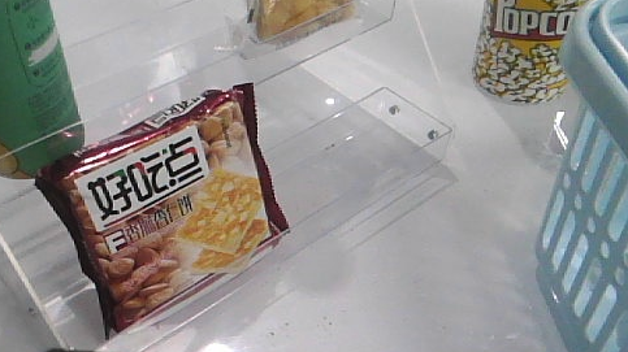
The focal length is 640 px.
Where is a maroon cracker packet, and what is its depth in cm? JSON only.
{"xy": [167, 205], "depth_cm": 38.4}
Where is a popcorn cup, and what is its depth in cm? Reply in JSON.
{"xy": [531, 7], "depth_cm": 52.1}
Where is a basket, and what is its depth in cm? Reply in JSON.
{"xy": [615, 238], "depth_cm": 35.1}
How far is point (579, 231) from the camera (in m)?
0.389
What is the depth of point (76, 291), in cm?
45.0
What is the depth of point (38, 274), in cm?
46.0
